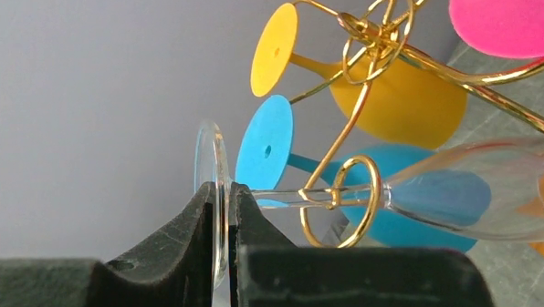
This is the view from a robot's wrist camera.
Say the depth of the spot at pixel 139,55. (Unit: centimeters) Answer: about 52.1 cm
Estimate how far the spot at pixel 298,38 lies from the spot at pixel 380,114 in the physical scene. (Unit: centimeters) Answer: about 28.1 cm
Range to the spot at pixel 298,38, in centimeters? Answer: about 56.6 cm
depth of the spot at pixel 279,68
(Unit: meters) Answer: about 0.287 m
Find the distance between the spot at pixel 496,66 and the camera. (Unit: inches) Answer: about 21.3 in
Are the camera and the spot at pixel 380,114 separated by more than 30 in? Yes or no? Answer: no
